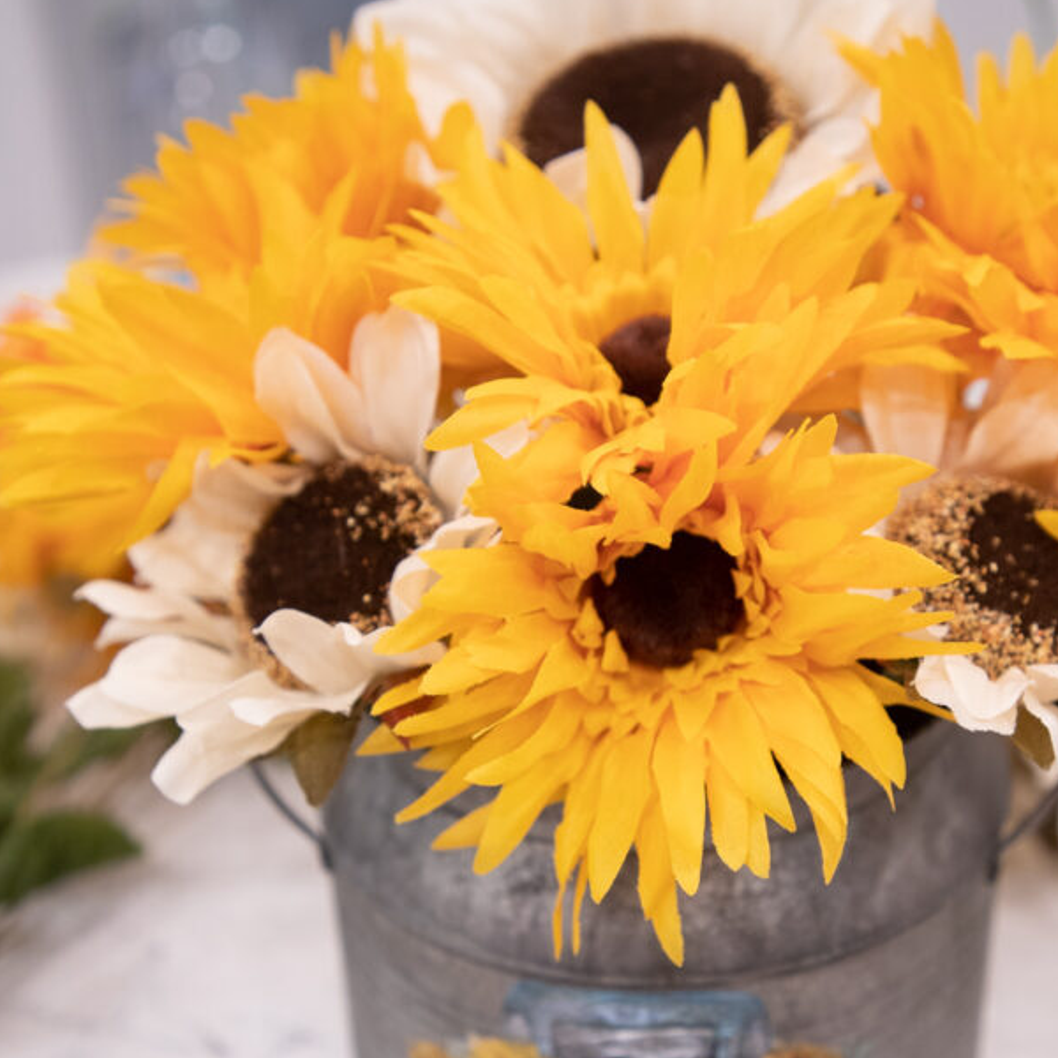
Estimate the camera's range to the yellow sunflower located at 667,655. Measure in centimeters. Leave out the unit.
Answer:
49.5
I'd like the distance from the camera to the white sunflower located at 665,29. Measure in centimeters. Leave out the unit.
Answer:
59.5
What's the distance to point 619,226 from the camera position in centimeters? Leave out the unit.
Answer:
51.4
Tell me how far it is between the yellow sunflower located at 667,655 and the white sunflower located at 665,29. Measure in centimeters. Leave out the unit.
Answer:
19.2
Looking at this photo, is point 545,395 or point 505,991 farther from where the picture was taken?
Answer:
point 505,991
